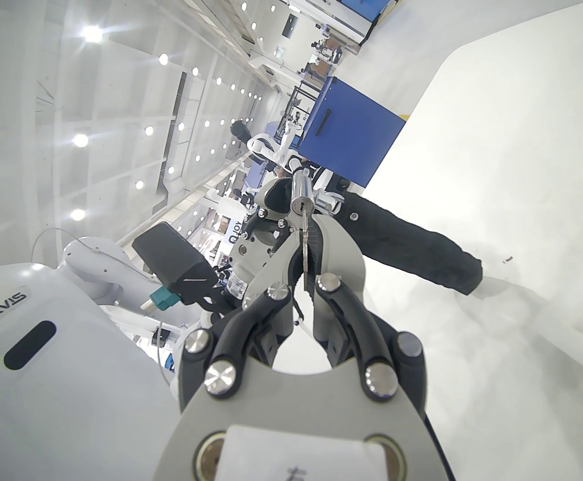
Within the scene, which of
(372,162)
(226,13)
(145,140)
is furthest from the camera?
(226,13)

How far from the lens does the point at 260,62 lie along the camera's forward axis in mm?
6132

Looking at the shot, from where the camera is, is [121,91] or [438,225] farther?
[121,91]

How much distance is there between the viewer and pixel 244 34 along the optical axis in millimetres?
5798

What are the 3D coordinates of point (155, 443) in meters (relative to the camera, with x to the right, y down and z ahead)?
(-0.199, 0.294, 0.269)

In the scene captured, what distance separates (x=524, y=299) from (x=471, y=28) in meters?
2.456

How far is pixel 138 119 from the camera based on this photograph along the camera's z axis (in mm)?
3652

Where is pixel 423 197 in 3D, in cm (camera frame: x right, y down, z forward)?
(25.3, -6.6, 44.3)

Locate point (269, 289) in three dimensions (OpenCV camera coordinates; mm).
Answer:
(-11, 23, 84)

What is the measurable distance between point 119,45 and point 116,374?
14.678ft

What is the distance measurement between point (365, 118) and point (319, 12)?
5.580m

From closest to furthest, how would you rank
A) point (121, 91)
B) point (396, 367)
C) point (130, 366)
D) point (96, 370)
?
point (396, 367), point (96, 370), point (130, 366), point (121, 91)

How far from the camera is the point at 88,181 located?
3.139 m

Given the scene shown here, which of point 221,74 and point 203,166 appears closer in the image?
point 221,74

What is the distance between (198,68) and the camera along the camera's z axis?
4610 mm

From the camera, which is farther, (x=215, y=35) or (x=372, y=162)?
(x=215, y=35)

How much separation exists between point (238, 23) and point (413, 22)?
15.099 feet

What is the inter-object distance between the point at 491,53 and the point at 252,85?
734.2 cm

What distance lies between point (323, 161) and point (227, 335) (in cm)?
127.7

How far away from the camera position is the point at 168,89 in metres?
4.039

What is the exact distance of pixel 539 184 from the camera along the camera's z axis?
25.7 cm

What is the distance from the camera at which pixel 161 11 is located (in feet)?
10.515

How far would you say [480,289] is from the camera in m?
0.274
